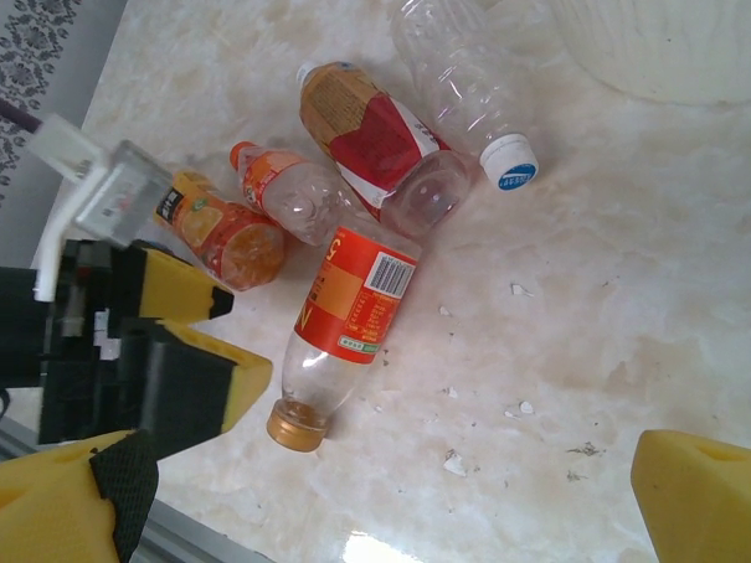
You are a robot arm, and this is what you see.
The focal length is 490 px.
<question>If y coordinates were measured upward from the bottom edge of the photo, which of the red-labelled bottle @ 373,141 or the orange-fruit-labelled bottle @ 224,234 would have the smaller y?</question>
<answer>the orange-fruit-labelled bottle</answer>
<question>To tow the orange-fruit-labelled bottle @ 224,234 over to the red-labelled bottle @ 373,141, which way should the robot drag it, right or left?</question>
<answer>right</answer>
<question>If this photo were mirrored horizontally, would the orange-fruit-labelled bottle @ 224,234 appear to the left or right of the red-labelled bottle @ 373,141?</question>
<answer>right</answer>
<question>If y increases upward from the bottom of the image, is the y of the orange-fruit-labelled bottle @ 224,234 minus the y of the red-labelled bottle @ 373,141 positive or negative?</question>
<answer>negative</answer>
